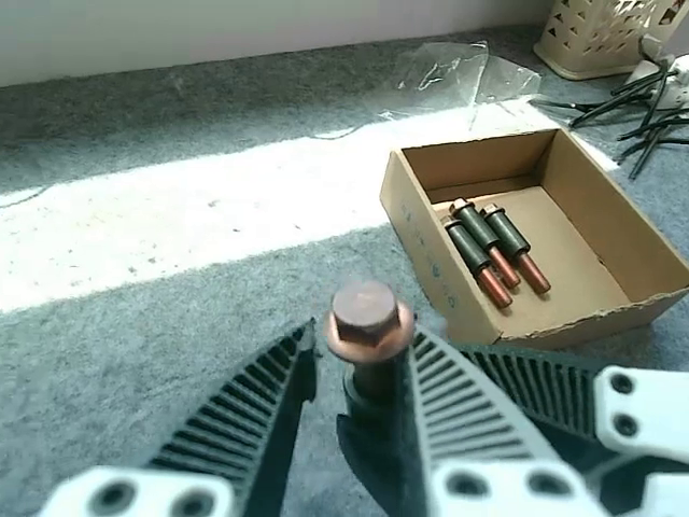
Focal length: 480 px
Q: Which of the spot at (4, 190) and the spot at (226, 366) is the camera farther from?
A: the spot at (4, 190)
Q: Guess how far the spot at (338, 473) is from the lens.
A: 25.4 cm
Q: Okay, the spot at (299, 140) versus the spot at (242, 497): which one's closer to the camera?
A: the spot at (242, 497)
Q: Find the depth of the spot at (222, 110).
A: 42.2 cm
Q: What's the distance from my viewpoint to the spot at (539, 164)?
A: 41.3 cm
